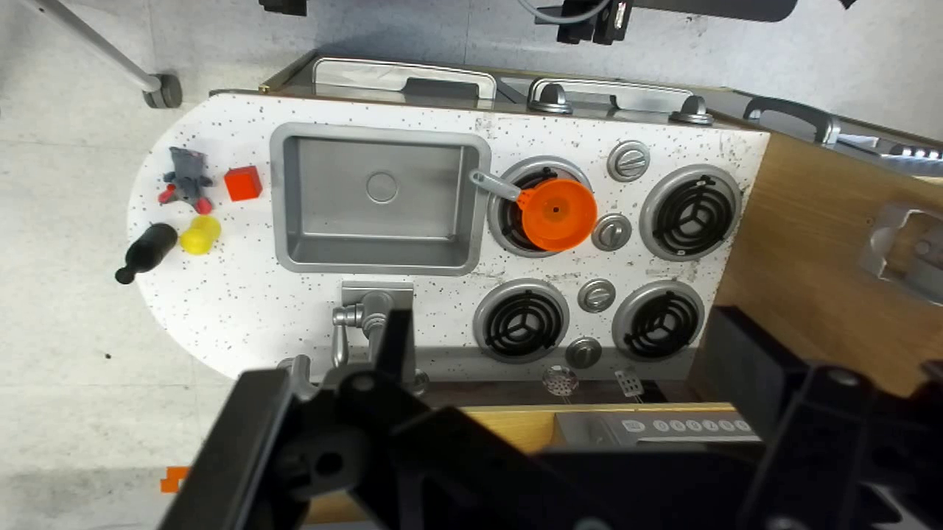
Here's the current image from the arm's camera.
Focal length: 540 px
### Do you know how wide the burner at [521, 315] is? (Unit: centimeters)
13 cm

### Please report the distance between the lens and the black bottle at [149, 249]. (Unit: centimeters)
59 cm

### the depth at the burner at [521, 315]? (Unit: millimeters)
728 mm

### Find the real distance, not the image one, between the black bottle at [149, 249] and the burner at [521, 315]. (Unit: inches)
18 in

